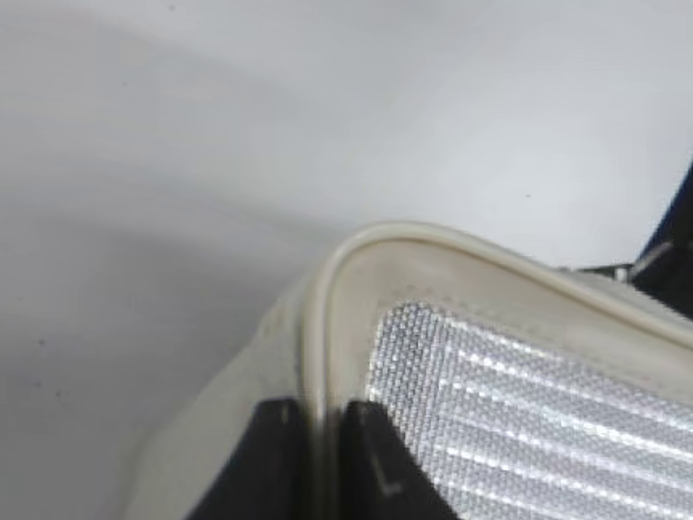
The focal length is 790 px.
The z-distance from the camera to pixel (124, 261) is 25.6cm.
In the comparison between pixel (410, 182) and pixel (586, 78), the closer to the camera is pixel (410, 182).
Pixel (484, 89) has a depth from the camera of 33.6cm.
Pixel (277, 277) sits 27.5cm from the camera.
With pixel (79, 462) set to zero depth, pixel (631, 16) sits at 14.9cm.
